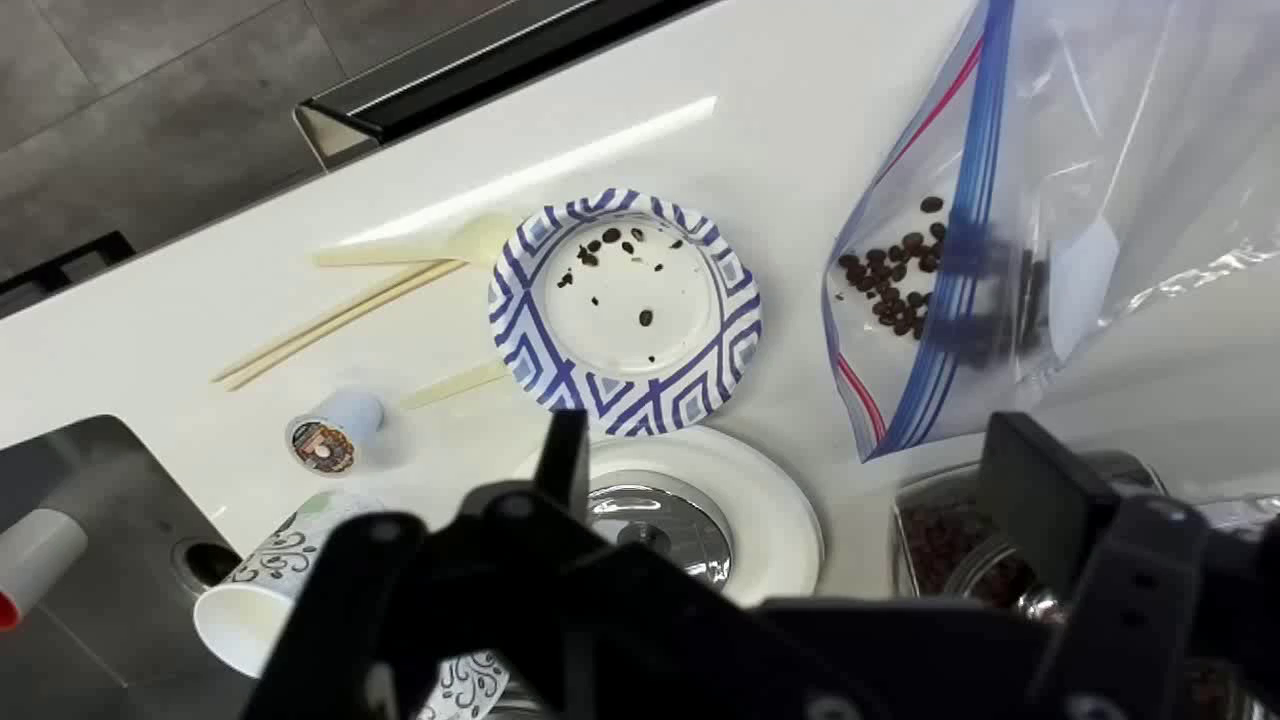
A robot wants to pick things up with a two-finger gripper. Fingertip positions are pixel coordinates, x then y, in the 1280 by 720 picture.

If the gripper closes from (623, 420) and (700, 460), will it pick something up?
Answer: No

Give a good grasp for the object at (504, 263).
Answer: [[488, 250], [564, 277]]

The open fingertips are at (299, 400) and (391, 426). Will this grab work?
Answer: Yes

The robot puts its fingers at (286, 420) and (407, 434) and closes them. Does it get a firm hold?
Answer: Yes

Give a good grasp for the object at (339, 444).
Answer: [[298, 387], [387, 450]]

